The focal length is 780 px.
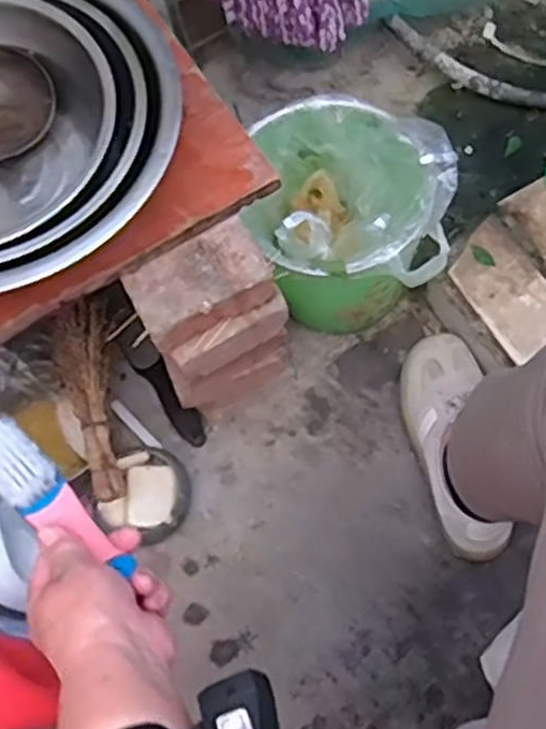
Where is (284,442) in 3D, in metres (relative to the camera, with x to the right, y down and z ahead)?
(0.018, 0.088, 0.904)

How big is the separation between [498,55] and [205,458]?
72.0cm

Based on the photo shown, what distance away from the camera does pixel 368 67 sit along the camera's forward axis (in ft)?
3.599

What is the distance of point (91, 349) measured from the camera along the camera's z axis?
2.782 ft

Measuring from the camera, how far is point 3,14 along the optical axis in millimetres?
629

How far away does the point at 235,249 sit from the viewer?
670 millimetres

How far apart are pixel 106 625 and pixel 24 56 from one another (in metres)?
0.463

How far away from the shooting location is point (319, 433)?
90.4 centimetres

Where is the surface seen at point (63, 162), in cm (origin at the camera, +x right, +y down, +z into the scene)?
(-17.0, -16.9, 68.1)

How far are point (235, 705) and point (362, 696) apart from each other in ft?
1.479

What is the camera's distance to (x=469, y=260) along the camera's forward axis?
0.861 meters

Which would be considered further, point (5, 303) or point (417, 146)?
point (417, 146)

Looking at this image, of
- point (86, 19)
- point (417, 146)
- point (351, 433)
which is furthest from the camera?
point (351, 433)

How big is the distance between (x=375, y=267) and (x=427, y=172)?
11.4cm

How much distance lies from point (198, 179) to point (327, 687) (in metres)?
0.515

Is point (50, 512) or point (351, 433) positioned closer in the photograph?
point (50, 512)

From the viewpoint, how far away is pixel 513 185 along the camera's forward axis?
3.295ft

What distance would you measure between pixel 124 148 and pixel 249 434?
40.1cm

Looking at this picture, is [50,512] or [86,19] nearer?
[50,512]

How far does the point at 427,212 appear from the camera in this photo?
2.483 feet

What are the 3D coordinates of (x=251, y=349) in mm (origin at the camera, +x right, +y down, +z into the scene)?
(-16, -15, 749)

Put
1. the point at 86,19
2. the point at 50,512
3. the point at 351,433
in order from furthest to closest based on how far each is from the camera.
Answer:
1. the point at 351,433
2. the point at 86,19
3. the point at 50,512

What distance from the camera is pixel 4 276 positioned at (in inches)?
22.83
